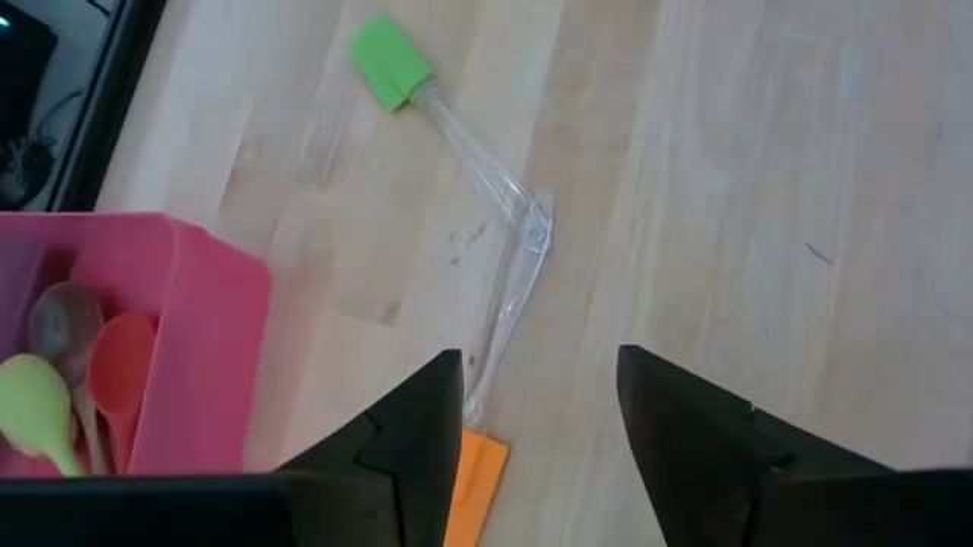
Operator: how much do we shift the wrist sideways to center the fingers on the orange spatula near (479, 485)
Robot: 1.6 cm left
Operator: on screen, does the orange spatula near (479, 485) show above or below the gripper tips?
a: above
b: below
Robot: b
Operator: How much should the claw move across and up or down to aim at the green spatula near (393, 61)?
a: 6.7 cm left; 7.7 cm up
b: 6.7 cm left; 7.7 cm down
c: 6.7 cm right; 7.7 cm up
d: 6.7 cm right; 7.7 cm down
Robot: a
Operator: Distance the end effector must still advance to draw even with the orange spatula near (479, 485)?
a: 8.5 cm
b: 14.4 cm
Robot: a
